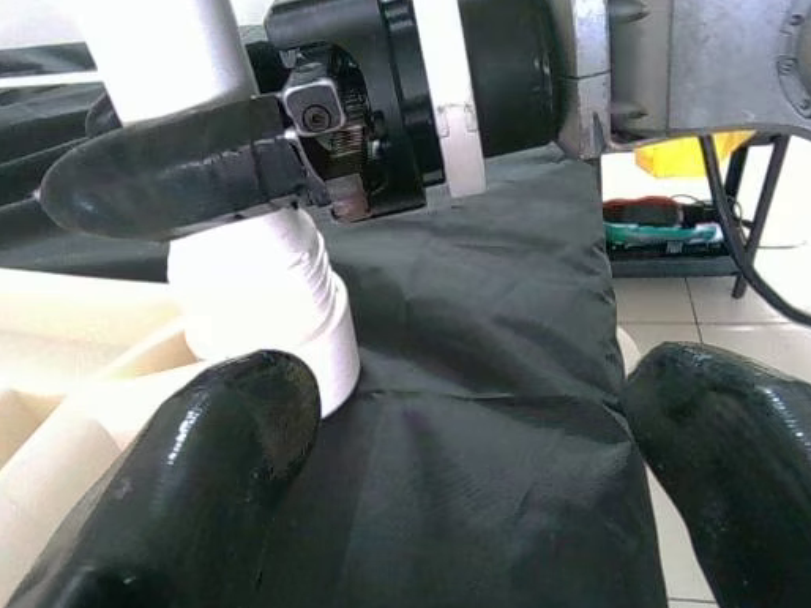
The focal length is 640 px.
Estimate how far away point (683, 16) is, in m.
0.139
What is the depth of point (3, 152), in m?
0.396
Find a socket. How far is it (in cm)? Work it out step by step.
Position in the image: (264, 300)
Edges: (190, 346), (347, 296)
Apparent size = √((347 − 190)² + (346 − 296)²) = 165 px
Actual size ≈ 5.2 cm
Distance = focal length × actual size ÷ apparent size = 640 × 5.2 ÷ 165 = 20.2 cm
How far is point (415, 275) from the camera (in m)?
0.268
